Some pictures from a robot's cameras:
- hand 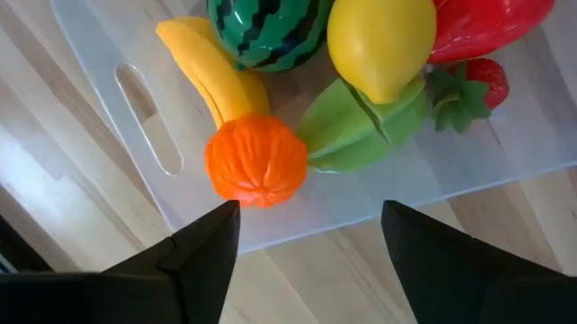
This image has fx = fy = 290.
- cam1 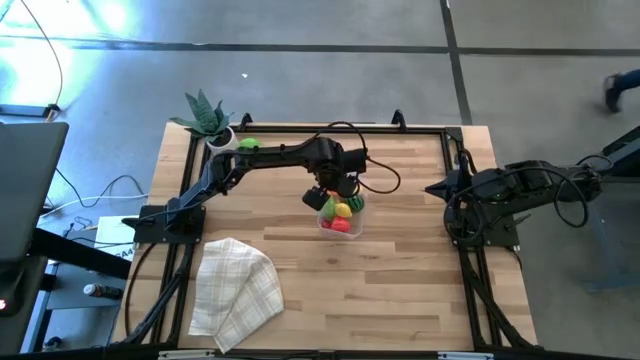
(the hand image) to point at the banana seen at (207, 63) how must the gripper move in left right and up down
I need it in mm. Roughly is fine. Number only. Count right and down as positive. (-54, -53)
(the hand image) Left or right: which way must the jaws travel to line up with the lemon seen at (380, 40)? right
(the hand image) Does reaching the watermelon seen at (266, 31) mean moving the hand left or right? left
